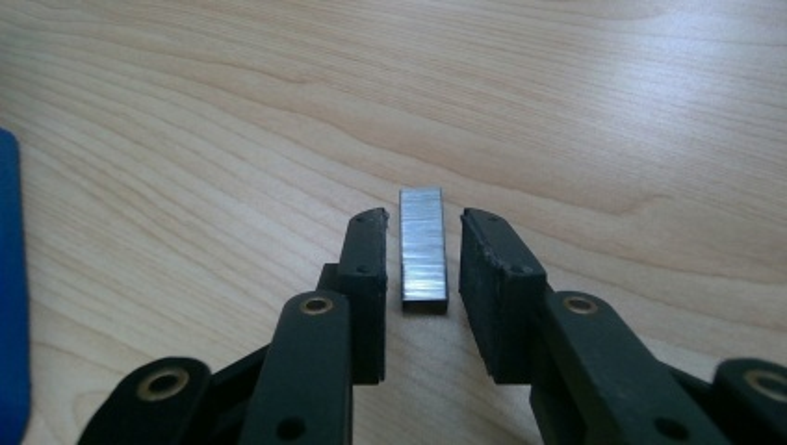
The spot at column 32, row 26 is 0.000 meters above the tabletop.
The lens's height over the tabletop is 0.109 meters.
